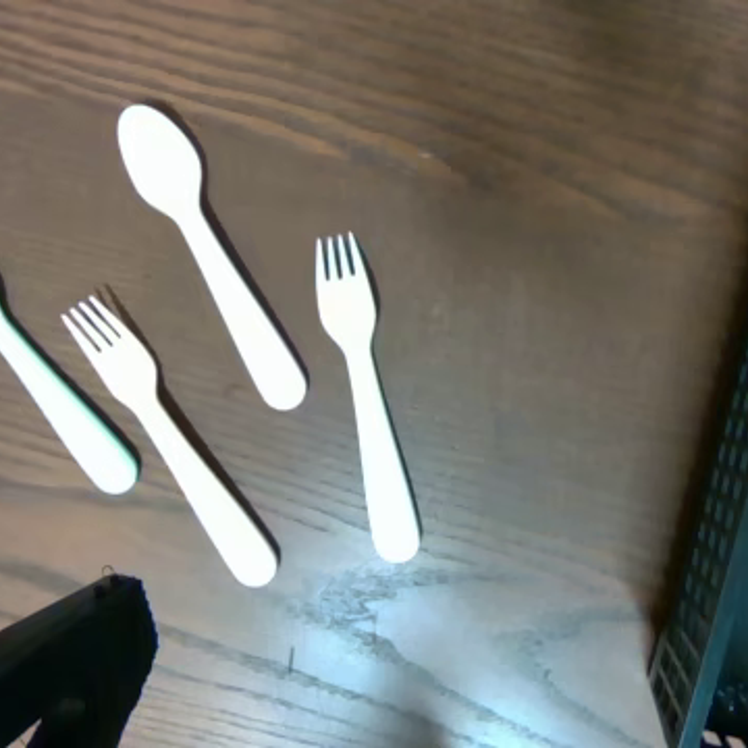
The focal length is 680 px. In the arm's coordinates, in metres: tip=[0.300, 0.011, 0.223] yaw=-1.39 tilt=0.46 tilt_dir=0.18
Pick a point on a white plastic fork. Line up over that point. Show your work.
White plastic fork: pixel (121, 356)
Spot straight below the gripper: (454, 448)
Offset right in the image: about -0.163 m
Offset up in the image: about 0.043 m
Image right, in the arm's axes = (cos(yaw), sin(yaw)) = (cos(-1.39), sin(-1.39)) = (0.180, -0.984)
Image up, in the arm's axes = (-sin(yaw), cos(yaw)) = (0.984, 0.180)
Move = offset right * image right + offset up * image up = -0.163 * (0.180, -0.984) + 0.043 * (0.984, 0.180) = (0.013, 0.168) m
New position = tip + move = (0.300, 0.011) + (0.013, 0.168) = (0.313, 0.179) m
Distance to move = sqrt(0.013^2 + 0.168^2) = 0.169 m
Lined up before the move (within 0.02 m)? 0.169 >= 0.02, so no
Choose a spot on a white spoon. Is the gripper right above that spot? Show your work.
White spoon: pixel (163, 158)
Spot straight below the gripper: (454, 448)
Offset right in the image: about -0.142 m
Offset up in the image: about 0.138 m
Image right, in the arm's axes = (cos(yaw), sin(yaw)) = (cos(-1.39), sin(-1.39)) = (0.180, -0.984)
Image up, in the arm's axes = (-sin(yaw), cos(yaw)) = (0.984, 0.180)
Move = offset right * image right + offset up * image up = -0.142 * (0.180, -0.984) + 0.138 * (0.984, 0.180) = (0.110, 0.165) m
New position = tip + move = (0.300, 0.011) + (0.110, 0.165) = (0.410, 0.176) m
Distance to move = sqrt(0.110^2 + 0.165^2) = 0.198 m
Lined up (within 0.02 m)? 0.198 >= 0.02, so no
